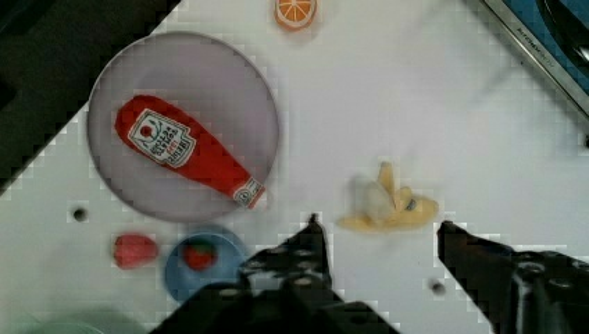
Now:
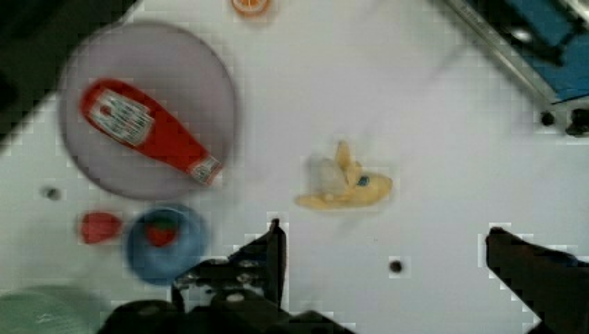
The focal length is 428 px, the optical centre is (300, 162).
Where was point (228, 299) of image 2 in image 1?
on the gripper
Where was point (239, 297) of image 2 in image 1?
on the gripper
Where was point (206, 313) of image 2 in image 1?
on the gripper
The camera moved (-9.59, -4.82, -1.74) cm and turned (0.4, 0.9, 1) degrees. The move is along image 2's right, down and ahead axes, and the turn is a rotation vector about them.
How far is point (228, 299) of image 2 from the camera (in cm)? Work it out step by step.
Match in image 1: it moves with the camera, so can't triangulate
Estimated depth ≈ 10.1 cm
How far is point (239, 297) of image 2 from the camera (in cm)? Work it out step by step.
Match in image 1: it moves with the camera, so can't triangulate
Estimated depth ≈ 10.1 cm
